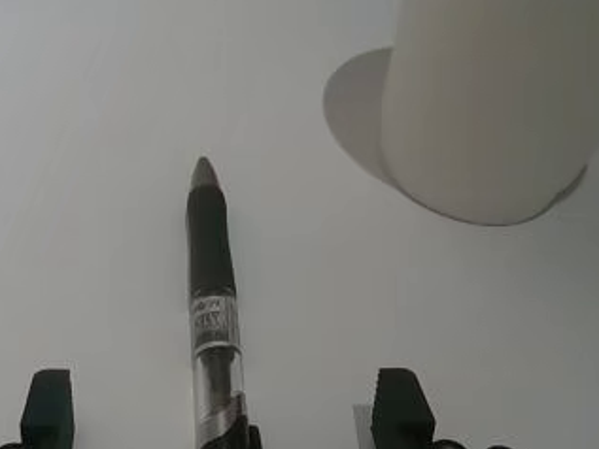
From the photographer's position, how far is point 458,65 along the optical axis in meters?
0.20

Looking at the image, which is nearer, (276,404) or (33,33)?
(276,404)

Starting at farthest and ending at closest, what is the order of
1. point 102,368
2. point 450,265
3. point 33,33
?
point 33,33, point 450,265, point 102,368

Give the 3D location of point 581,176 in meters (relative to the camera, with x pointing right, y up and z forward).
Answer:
(0.096, 0.016, 0.272)

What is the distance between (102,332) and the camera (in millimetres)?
190

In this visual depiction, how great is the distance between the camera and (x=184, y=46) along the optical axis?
11.23 inches

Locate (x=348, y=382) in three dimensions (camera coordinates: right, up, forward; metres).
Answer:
(0.012, -0.041, 0.193)

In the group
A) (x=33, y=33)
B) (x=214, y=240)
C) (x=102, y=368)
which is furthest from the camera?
(x=33, y=33)

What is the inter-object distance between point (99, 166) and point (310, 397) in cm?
10.1

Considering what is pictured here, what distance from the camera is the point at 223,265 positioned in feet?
0.65

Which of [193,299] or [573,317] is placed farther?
[573,317]

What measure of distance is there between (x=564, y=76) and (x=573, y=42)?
0.01 meters

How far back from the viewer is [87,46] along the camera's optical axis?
0.28 m

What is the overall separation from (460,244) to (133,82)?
0.415 ft

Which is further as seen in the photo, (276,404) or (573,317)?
(573,317)

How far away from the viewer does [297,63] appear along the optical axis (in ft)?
0.95

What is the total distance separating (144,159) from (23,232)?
48mm

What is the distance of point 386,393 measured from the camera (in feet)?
0.57

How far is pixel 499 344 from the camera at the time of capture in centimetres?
21.2

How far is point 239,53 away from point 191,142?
57mm

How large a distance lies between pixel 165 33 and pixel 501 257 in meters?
0.15

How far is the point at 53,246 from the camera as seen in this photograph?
207mm

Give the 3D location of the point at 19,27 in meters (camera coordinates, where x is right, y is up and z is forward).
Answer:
(-0.108, 0.076, 0.276)
